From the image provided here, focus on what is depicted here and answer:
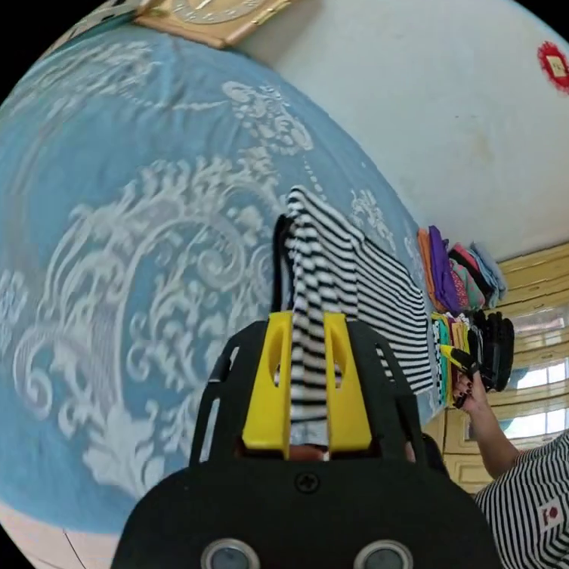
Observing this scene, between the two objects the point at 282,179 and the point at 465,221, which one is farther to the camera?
the point at 465,221

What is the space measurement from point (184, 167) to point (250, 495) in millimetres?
383

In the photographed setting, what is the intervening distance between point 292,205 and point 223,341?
0.290 meters

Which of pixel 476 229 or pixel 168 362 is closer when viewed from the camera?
pixel 168 362

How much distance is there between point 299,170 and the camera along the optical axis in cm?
50.5

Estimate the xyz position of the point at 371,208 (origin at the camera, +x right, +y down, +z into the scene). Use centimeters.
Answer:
(33.0, -30.9, 76.9)

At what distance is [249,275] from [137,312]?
0.537 feet

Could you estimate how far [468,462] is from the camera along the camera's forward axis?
1035 mm

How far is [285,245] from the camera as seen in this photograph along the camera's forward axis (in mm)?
366

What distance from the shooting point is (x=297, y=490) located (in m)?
0.037

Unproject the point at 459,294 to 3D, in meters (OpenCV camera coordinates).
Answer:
(1.368, 0.022, 1.311)

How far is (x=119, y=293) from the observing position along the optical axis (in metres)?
0.192

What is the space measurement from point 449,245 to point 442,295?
0.911 m

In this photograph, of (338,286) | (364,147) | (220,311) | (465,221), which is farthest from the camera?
(465,221)

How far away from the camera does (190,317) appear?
0.238 meters

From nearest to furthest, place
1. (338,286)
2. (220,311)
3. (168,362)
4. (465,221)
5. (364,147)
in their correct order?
(168,362), (220,311), (338,286), (364,147), (465,221)

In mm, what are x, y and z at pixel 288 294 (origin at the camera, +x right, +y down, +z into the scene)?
(6, 15, 336)

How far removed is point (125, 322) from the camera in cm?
18.8

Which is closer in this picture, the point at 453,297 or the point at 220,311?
the point at 220,311

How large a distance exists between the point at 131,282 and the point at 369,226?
2.328ft

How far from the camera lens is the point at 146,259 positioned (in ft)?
0.735

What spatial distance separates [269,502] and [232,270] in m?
0.282

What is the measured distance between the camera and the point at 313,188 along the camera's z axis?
1.707 ft
